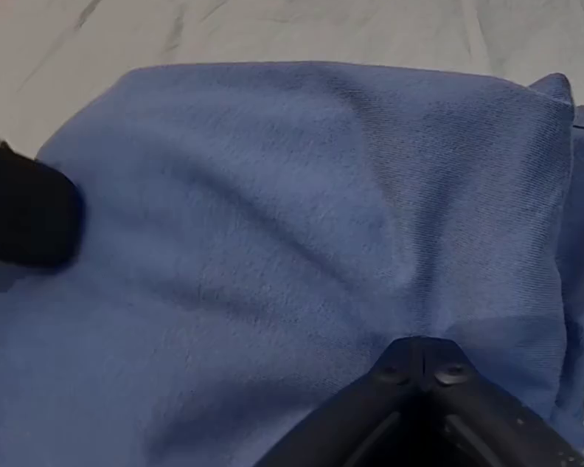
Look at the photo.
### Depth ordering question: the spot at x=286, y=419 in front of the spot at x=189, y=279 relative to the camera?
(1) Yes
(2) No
(1) Yes

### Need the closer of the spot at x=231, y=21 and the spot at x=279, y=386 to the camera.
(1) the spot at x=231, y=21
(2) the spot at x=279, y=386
(2) the spot at x=279, y=386

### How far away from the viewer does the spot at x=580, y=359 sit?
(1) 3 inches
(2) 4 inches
(2) 4 inches

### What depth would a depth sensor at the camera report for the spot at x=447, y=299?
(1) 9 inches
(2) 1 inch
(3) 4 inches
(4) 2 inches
(3) 4 inches

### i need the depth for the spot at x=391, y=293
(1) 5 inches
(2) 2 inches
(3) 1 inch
(1) 5 inches

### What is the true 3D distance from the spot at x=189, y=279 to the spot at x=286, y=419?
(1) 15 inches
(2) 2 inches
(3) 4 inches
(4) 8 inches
(2) 2 inches

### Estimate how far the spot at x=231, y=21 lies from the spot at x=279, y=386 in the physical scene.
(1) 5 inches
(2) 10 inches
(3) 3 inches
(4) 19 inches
(2) 10 inches

